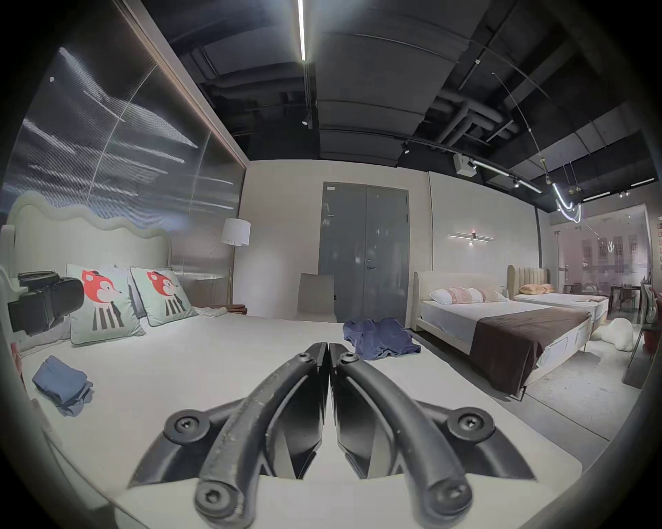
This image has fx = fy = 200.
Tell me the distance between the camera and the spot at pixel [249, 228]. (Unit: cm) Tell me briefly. 233 centimeters, roughly.
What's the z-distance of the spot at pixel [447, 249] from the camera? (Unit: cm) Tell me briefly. 301 centimeters.
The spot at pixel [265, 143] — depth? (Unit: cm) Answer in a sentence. That's 308 centimeters.
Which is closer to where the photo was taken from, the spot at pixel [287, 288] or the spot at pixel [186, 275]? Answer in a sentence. The closer one is the spot at pixel [186, 275].
